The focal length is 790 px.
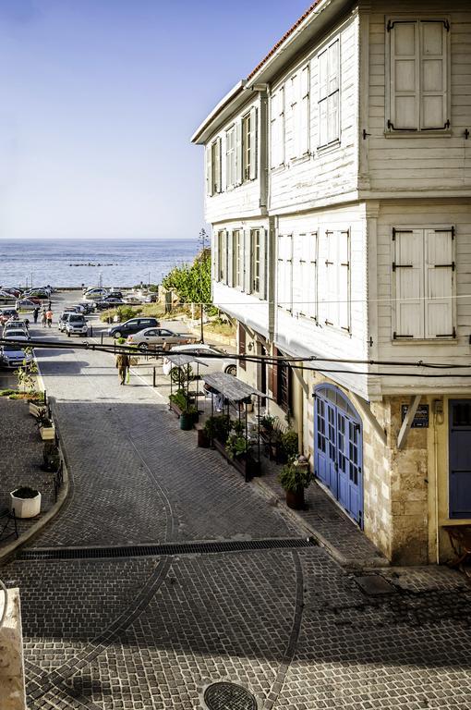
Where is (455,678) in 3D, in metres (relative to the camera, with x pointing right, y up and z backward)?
(3.50, -5.13, -12.55)

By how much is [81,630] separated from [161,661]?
1817 mm

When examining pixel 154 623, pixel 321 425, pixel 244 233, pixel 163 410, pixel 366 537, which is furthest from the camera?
pixel 163 410

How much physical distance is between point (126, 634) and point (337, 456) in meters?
8.35

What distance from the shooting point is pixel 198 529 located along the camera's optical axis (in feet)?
63.5

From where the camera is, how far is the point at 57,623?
46.8 feet

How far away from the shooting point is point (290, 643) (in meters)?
13.7

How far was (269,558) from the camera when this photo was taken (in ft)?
57.0

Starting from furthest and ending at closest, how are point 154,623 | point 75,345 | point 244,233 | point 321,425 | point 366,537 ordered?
point 244,233
point 321,425
point 366,537
point 154,623
point 75,345

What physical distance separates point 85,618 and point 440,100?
11.8 m

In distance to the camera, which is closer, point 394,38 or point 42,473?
point 394,38

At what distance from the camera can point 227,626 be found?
14.3m

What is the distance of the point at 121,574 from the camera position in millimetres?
16531

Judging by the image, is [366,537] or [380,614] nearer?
[380,614]

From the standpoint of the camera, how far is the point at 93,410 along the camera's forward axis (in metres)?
33.6

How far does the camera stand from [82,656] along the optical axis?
516 inches

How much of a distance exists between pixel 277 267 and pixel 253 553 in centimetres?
860

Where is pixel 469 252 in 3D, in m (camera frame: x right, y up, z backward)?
(4.50, 1.96, -15.19)

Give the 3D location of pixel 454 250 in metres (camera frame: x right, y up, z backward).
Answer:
(4.22, 2.02, -15.20)

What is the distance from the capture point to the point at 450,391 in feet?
50.6

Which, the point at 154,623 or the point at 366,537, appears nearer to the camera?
the point at 154,623

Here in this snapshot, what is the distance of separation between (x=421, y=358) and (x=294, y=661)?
613 centimetres

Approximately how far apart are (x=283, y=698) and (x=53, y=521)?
9477mm
